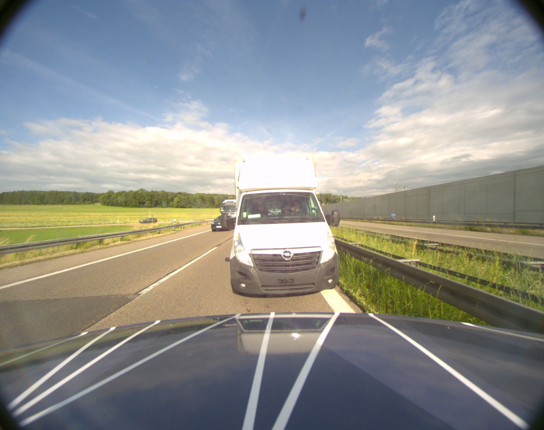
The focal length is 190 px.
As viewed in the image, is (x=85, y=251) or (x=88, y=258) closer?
(x=88, y=258)

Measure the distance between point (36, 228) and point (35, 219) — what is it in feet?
187

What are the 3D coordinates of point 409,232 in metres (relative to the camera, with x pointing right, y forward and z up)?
(12.22, 17.05, -1.34)

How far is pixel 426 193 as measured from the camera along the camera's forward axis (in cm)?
3000

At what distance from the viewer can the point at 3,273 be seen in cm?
649

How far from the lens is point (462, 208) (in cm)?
2449

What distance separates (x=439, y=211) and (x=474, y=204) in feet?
16.0

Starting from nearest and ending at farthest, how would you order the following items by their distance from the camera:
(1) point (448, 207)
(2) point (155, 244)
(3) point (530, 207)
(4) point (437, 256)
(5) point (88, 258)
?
(4) point (437, 256)
(5) point (88, 258)
(2) point (155, 244)
(3) point (530, 207)
(1) point (448, 207)

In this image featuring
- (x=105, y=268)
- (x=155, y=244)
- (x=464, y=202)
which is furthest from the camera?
(x=464, y=202)

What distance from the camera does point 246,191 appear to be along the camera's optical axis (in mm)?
4323

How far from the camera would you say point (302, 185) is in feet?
14.2

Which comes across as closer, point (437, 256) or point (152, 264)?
point (437, 256)

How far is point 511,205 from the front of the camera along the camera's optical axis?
1960cm

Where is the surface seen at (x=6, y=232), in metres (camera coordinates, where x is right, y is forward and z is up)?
(-48.85, 35.05, -2.87)

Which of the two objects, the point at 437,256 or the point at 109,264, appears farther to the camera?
the point at 109,264

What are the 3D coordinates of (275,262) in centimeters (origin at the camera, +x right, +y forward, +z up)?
(4, 300, -72)

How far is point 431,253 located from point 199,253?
334 inches

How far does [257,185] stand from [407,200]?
38.7 metres

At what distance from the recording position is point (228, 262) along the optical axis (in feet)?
11.2

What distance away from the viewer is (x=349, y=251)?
465 cm

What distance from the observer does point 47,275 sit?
608 cm

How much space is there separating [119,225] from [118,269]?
5306 centimetres

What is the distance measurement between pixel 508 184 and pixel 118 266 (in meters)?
33.0
